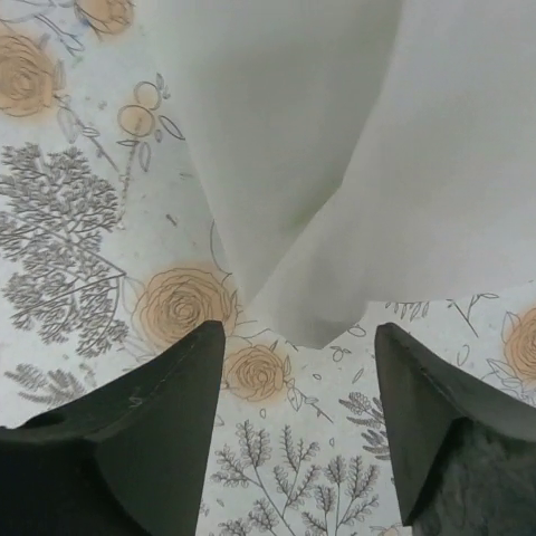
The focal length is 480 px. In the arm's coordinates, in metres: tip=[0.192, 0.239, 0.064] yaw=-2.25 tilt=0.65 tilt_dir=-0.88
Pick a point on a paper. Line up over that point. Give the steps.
Paper: at (440, 142)
Spot straight below the gripper: (280, 286)
Gap right in the picture ≈ 0.066 m
Gap up in the picture ≈ 0.058 m
Picture right, in the arm's axes = (cos(yaw), sin(yaw)) = (cos(-2.25), sin(-2.25)) = (-0.628, -0.778)
Picture up, in the arm's axes = (-sin(yaw), cos(yaw)) = (0.778, -0.628)
Move = gap right * picture right + gap up * picture up = 0.066 * (-0.628, -0.778) + 0.058 * (0.778, -0.628) = (0.004, -0.088) m
Target = tip + move = (0.192, 0.239) + (0.004, -0.088) = (0.196, 0.151) m
Length of the move = sqrt(0.004^2 + (-0.088)^2) = 0.088 m
Lined up before the move (within 0.02 m)? 0.088 >= 0.02, so no
